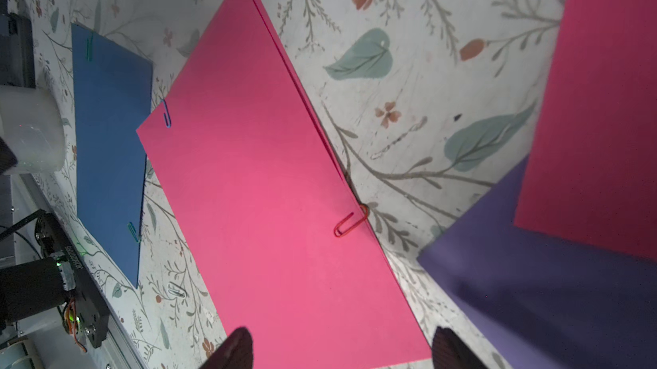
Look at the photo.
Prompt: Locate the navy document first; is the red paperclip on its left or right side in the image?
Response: Right.

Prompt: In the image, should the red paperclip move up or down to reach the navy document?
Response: Up.

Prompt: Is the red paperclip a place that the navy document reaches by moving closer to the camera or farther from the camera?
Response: Closer.

